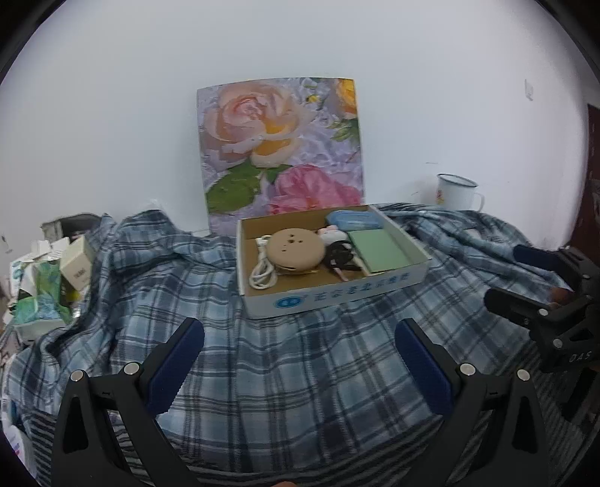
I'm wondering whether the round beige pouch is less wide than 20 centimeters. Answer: Yep
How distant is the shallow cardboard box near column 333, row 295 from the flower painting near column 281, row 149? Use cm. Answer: Approx. 26.7 centimeters
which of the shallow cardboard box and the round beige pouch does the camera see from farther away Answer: The round beige pouch
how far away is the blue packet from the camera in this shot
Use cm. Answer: Approx. 35.9 centimeters
